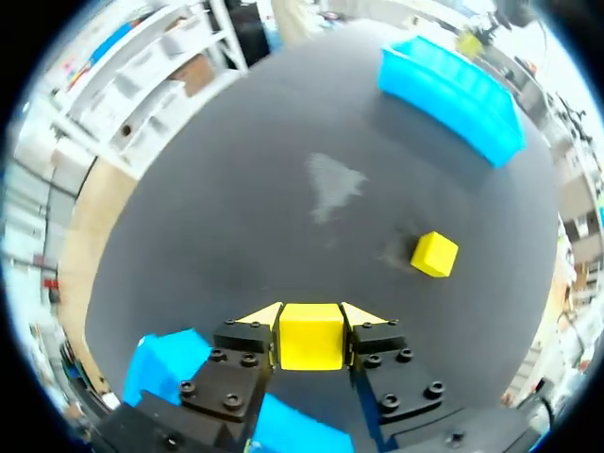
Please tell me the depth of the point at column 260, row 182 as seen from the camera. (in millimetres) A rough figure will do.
201 millimeters, roughly.
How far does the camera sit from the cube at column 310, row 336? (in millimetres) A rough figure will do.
The cube at column 310, row 336 sits about 85 millimeters away.
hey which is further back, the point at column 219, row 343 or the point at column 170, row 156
The point at column 170, row 156 is the farther one.
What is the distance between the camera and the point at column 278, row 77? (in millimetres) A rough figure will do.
244 millimeters, roughly.
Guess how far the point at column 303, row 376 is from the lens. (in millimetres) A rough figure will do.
155 millimeters, roughly.
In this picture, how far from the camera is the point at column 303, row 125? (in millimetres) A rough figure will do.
It's about 216 millimeters away.
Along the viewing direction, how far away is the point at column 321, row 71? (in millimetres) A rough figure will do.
I'd estimate 244 millimeters.
